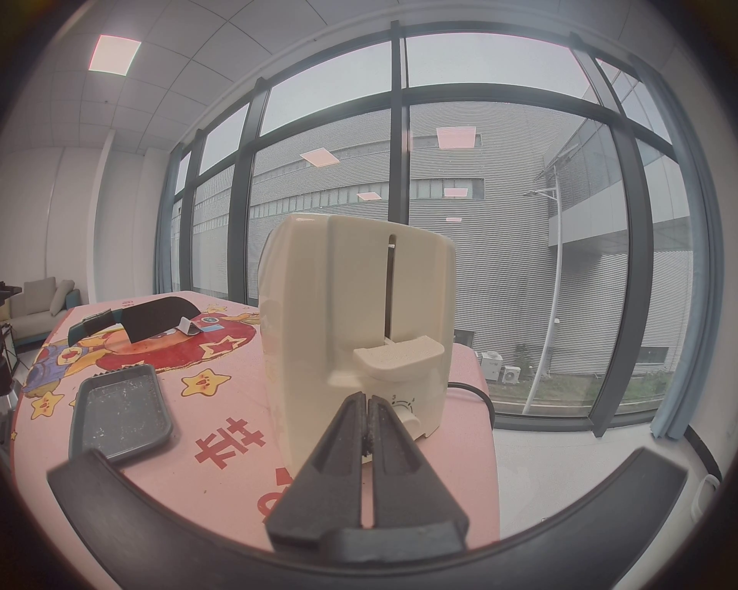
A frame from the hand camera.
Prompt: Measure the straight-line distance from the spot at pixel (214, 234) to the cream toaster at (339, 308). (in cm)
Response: 260.5 centimetres

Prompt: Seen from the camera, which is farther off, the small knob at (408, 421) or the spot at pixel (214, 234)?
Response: The spot at pixel (214, 234)

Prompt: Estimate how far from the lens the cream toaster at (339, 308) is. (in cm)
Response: 9.3 centimetres

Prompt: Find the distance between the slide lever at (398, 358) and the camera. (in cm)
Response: 9.4 centimetres

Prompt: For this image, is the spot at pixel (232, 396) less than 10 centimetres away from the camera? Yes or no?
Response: No

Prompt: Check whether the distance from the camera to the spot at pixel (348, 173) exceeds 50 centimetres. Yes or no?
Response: Yes

